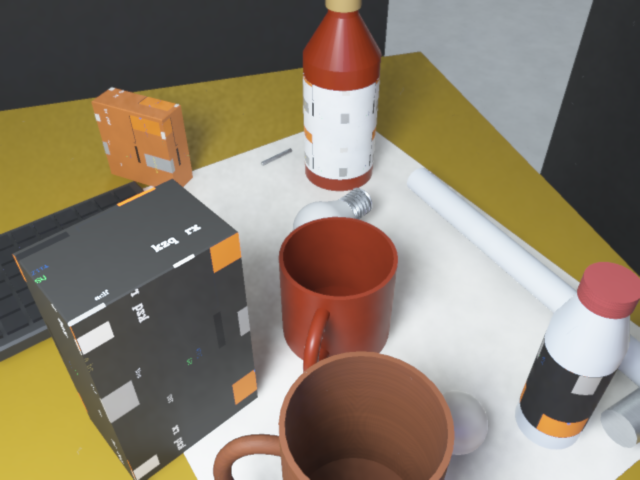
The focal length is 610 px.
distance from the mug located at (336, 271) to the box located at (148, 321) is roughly 20.8 cm
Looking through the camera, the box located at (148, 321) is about 30.9 cm away.
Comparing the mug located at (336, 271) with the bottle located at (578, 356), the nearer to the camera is the bottle.
